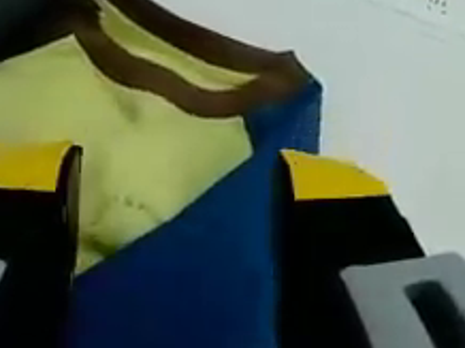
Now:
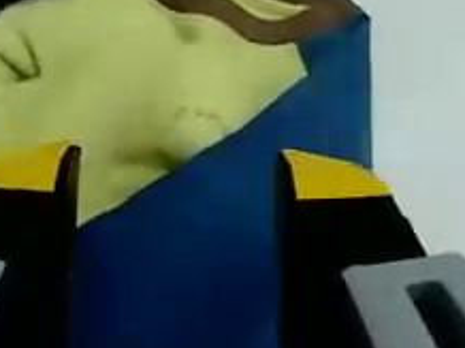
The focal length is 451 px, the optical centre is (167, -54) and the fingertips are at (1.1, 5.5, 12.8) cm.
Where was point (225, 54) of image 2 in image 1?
[167, 131]
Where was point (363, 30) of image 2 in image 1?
[314, 102]
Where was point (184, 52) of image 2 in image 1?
[126, 129]
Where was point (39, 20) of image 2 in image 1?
out of view
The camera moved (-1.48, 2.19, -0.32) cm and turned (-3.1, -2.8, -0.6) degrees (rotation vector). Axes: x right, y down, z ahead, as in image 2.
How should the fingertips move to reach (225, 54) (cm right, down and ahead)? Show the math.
Same point in image 1: (167, 131)
Lens distortion: too large to triangulate
Estimated depth ≈ 22.3 cm
Right of the camera ≈ 2.9 cm
Down from the camera ≈ 5.5 cm
From the fingertips = (right, down, depth) - fingertips = (2.9, 5.5, 22.3) - (1.1, 5.5, 12.8) = (1.8, 0.0, 9.5) cm
If I closed now, would that point be between the fingertips? no
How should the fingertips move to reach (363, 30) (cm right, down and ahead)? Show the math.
Same point in image 1: (314, 102)
Lens distortion: too large to triangulate
Estimated depth ≈ 23.2 cm
Right of the camera ≈ 11.0 cm
Down from the camera ≈ 4.7 cm
From the fingertips = (right, down, depth) - fingertips = (11.0, 4.7, 23.2) - (1.1, 5.5, 12.8) = (9.9, -0.8, 10.4) cm
If I closed now, would that point be between the fingertips? no
